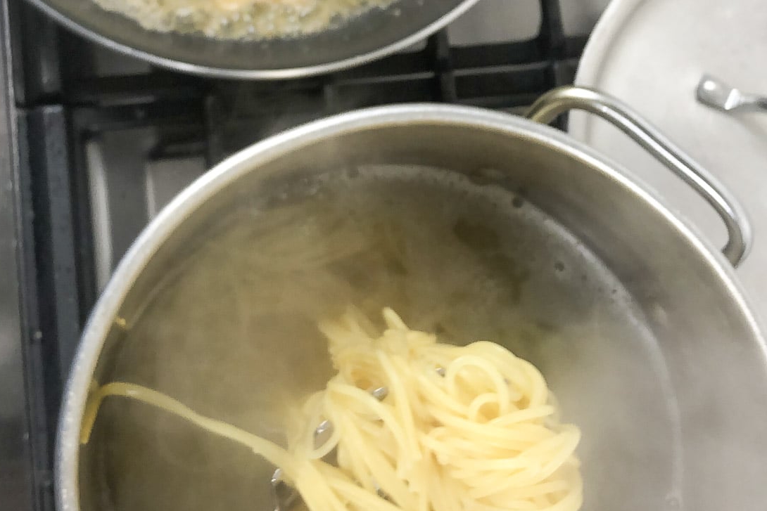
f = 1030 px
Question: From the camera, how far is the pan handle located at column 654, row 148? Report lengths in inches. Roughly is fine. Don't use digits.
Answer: Thirteen inches.

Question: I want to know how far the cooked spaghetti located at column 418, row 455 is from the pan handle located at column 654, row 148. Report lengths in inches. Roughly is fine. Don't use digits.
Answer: Five inches.

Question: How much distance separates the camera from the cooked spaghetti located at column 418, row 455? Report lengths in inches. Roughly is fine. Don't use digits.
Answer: Fourteen inches.

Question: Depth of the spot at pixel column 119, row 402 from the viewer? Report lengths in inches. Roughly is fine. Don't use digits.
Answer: Fourteen inches.

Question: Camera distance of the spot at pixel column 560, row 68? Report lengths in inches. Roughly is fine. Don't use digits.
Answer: Fifteen inches.

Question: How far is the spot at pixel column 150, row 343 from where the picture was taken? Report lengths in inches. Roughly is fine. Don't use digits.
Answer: Fourteen inches.

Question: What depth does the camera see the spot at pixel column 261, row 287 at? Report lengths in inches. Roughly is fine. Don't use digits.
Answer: Fourteen inches.

